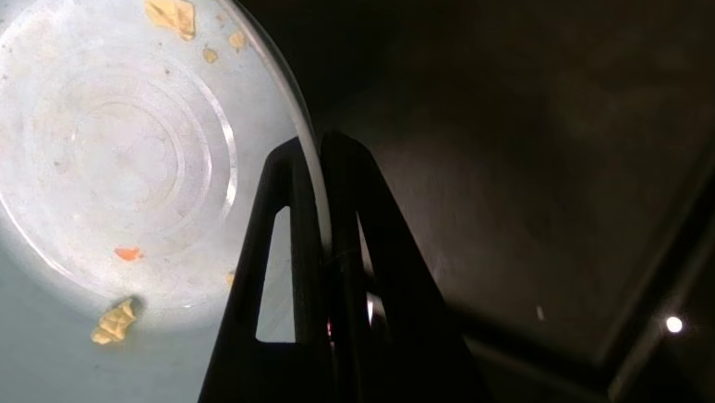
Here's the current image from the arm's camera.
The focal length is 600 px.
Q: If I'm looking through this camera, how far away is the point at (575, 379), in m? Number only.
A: 0.24
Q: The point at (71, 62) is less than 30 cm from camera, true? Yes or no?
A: Yes
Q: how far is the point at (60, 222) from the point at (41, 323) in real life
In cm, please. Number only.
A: 3
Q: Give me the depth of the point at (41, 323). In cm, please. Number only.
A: 17
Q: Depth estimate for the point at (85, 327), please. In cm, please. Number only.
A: 18
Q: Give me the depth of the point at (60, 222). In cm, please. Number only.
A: 18
